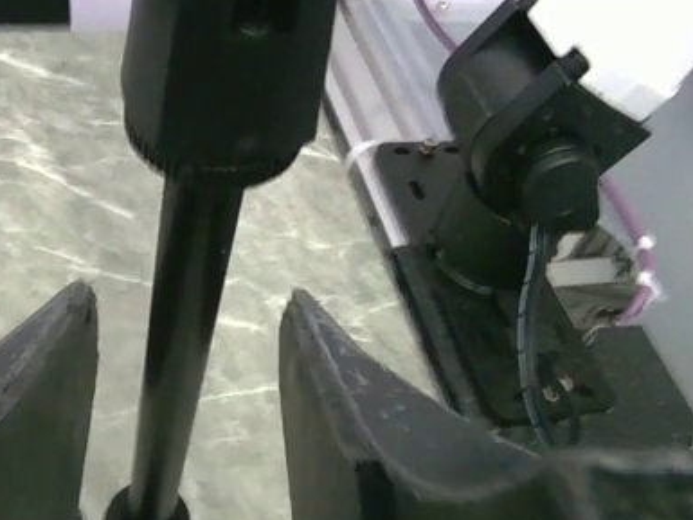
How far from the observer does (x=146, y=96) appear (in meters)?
0.078

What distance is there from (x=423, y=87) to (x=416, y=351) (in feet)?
0.765

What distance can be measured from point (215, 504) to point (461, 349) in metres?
0.151

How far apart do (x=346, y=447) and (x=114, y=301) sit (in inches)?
13.46

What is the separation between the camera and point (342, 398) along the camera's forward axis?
9.1 cm

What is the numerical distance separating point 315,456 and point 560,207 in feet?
0.964

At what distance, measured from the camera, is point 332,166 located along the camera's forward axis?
50.4cm

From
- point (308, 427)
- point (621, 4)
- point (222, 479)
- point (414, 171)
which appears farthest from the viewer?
point (414, 171)

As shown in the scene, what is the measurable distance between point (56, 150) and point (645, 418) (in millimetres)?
358

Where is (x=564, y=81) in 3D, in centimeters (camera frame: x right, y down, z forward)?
(8.8, -7.4, 33.2)

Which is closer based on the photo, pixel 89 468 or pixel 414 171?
pixel 89 468

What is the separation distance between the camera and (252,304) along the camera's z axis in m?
0.416

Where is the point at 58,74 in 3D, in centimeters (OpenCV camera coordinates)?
(-19.7, -12.6, 50.1)

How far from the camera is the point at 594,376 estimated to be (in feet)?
1.405

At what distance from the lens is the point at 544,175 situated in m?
0.350

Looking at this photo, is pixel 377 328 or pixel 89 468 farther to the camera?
pixel 377 328

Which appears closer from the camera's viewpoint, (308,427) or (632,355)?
(308,427)

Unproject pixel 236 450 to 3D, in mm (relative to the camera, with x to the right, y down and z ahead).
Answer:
(-52, 87, 360)

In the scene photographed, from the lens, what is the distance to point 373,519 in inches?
2.29

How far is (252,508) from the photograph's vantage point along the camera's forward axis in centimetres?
34.5

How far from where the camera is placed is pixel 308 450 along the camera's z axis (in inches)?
3.66

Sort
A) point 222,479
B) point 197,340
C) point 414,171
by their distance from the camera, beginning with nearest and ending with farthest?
point 197,340 → point 222,479 → point 414,171

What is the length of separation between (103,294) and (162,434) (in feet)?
0.911
